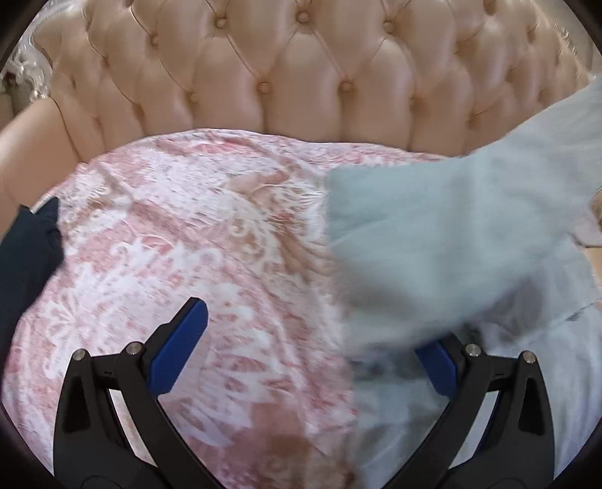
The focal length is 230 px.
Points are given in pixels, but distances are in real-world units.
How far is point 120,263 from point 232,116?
347 millimetres

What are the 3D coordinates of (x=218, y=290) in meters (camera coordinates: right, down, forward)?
(-0.059, 0.036, 0.149)

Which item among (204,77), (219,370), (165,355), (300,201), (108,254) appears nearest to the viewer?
(165,355)

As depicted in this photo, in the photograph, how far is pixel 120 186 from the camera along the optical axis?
0.689ft

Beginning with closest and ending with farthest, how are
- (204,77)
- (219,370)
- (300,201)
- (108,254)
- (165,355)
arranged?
(165,355), (219,370), (108,254), (300,201), (204,77)

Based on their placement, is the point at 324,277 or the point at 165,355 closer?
the point at 165,355

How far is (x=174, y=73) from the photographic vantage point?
1.035 ft

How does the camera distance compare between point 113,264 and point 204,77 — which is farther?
point 204,77

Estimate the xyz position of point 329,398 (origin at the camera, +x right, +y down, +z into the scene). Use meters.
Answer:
(0.014, 0.091, 0.108)

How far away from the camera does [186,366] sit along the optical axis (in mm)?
109

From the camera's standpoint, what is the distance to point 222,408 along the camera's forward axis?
0.323 ft

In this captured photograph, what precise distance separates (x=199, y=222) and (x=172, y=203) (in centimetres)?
4.4

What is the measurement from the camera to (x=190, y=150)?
271mm

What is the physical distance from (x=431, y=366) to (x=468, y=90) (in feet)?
1.501

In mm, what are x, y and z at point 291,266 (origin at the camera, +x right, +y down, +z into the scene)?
(-10, 22, 176)

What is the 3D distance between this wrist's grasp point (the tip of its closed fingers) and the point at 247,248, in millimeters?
71

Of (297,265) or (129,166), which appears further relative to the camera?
(129,166)

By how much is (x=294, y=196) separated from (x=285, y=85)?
242 millimetres

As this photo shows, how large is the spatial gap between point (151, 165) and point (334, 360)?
0.304m

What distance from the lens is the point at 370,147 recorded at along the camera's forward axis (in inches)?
12.44

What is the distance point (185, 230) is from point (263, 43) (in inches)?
13.35

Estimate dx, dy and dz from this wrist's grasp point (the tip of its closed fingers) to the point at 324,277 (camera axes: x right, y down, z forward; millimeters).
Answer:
(15, -5, 41)

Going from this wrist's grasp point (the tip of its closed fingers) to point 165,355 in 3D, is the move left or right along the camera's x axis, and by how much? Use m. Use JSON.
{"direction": "left", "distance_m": 0.051}

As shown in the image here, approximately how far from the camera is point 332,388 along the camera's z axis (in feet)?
0.369

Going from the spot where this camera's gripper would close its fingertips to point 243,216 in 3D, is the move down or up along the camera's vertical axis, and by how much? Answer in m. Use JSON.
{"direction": "up", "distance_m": 0.054}

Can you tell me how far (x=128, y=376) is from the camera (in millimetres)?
48

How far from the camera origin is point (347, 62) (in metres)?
0.296
